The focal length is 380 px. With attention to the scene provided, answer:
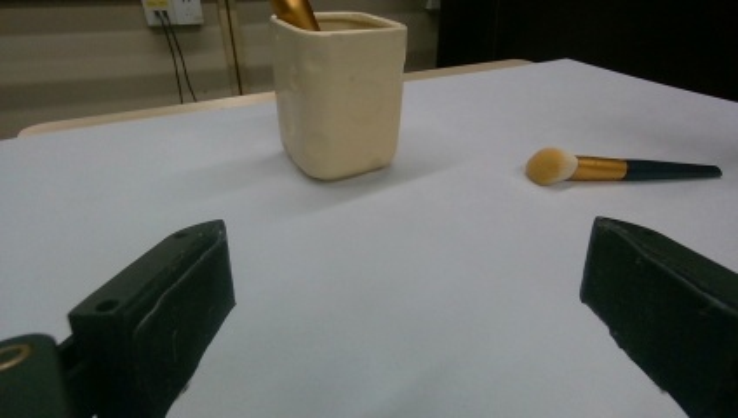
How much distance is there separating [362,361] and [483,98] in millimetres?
400

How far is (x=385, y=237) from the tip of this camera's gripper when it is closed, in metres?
0.129

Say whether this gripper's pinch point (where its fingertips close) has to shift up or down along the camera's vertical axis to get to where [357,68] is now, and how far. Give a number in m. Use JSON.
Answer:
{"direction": "up", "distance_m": 0.100}

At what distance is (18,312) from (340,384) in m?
0.163

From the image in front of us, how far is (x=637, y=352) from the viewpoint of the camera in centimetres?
7.4

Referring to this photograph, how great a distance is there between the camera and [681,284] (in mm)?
64

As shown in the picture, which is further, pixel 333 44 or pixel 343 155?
pixel 343 155

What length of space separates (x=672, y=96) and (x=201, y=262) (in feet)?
2.132

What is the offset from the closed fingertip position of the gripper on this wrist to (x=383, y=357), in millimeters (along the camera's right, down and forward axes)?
(-3, 60, 58)

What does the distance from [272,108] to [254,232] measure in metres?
0.220

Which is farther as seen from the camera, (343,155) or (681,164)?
(681,164)

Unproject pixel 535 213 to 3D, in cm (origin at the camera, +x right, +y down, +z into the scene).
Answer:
(11.9, 0.3, 27.1)

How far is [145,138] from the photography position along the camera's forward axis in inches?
13.61

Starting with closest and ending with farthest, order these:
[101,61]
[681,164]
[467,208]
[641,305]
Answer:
1. [641,305]
2. [467,208]
3. [681,164]
4. [101,61]

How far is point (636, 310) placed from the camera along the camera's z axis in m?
0.074

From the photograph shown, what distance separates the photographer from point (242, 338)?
0.177 meters

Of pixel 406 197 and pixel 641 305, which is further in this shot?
pixel 406 197

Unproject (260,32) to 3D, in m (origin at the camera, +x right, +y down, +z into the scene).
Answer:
(-0.412, -0.666, 1.416)

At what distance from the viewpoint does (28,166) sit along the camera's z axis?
298mm

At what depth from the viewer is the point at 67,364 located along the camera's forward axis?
0.172ft

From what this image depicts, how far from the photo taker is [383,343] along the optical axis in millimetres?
178

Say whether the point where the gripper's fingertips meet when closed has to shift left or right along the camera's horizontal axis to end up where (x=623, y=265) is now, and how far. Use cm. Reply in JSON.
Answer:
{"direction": "right", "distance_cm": 4.2}

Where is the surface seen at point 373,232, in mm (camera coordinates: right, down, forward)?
(2, 15, 246)

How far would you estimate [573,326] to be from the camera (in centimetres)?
18.9

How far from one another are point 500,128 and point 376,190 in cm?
18.9

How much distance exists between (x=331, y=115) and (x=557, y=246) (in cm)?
17.2

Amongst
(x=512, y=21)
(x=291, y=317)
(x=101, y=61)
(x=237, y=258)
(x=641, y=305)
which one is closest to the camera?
(x=641, y=305)
